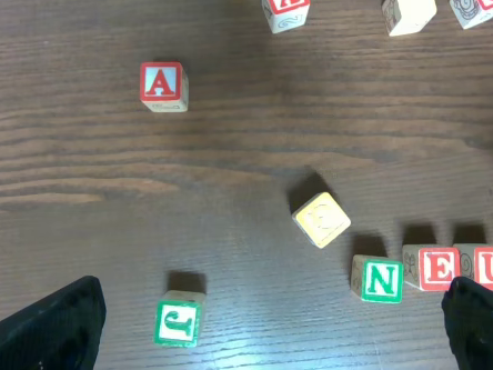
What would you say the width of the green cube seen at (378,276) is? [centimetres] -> 3.7 centimetres
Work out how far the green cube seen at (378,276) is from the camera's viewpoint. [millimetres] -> 258 millimetres.
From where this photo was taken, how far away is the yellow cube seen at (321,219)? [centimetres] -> Somewhere near 26.1 centimetres.
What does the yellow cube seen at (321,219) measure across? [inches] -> Maybe 1.2 inches.
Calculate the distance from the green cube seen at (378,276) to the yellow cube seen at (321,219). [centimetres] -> That's roughly 5.7 centimetres.
